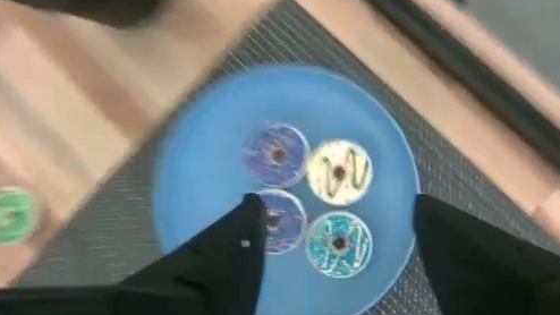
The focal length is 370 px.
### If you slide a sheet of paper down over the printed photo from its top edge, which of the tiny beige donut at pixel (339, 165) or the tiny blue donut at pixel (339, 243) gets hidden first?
The tiny beige donut.

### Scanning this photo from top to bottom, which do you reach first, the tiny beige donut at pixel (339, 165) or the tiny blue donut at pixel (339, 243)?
The tiny beige donut.

